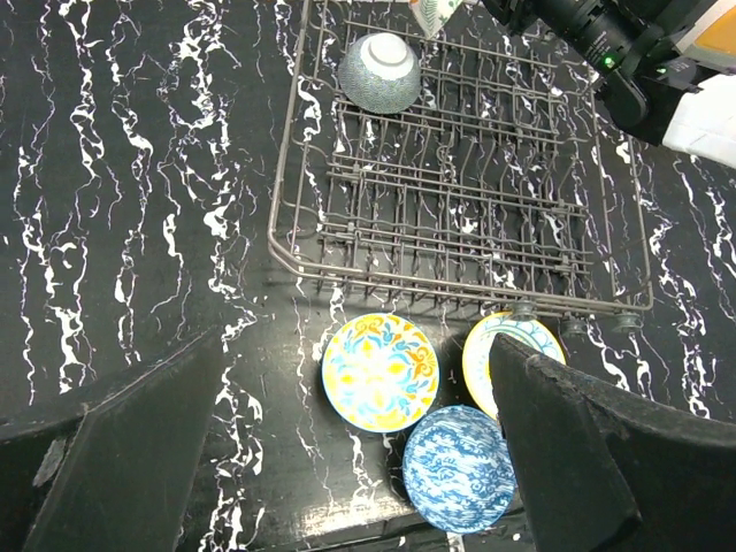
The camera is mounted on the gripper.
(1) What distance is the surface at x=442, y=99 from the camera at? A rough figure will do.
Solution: About 643 mm.
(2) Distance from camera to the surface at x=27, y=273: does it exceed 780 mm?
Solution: Nope.
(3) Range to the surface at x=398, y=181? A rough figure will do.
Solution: About 590 mm.
